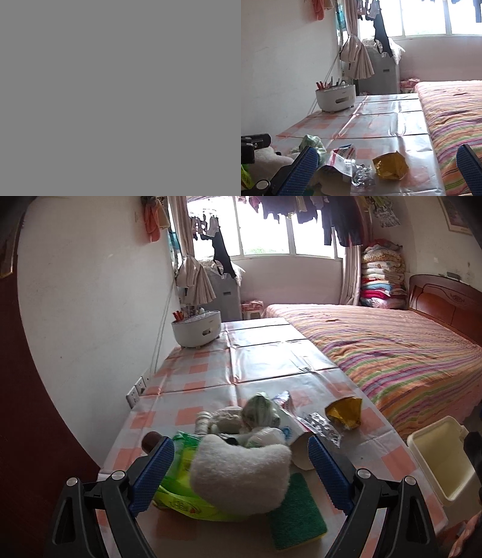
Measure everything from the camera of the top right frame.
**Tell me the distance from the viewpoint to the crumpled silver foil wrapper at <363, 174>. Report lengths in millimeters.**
334 millimeters.

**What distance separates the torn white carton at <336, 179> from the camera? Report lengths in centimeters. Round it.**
29 centimeters.

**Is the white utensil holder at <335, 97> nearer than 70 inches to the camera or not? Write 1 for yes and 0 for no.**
1

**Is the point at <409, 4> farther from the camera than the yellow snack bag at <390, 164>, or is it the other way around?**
The point at <409, 4>.

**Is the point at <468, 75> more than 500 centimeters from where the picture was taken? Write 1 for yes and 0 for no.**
0

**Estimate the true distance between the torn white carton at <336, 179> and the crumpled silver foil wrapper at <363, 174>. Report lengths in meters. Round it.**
0.07 meters.

